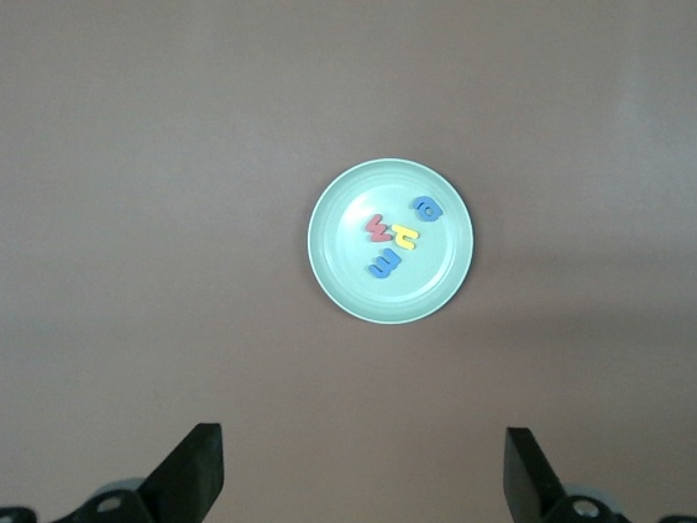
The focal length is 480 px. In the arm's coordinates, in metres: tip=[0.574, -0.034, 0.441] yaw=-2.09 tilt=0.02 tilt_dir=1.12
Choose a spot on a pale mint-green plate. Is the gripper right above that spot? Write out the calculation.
Pale mint-green plate: at (382, 294)
Spot straight below the gripper: (395, 288)
Error right in the image ≈ -0.016 m
Error up in the image ≈ -0.008 m
Image right, in the arm's axes = (cos(yaw), sin(yaw)) = (cos(-2.09), sin(-2.09)) = (-0.496, -0.868)
Image up, in the arm's axes = (-sin(yaw), cos(yaw)) = (0.868, -0.496)
Move = error right · image right + error up · image up = -0.016 · (-0.496, -0.868) + (-0.008) · (0.868, -0.496) = (0.001, 0.018) m
Target = tip + move = (0.574, -0.034) + (0.001, 0.018) = (0.575, -0.016) m
Distance to move = √(0.001² + 0.018²) = 0.018 m
Lined up (within 0.02 m)? 0.018 < 0.02, so yes
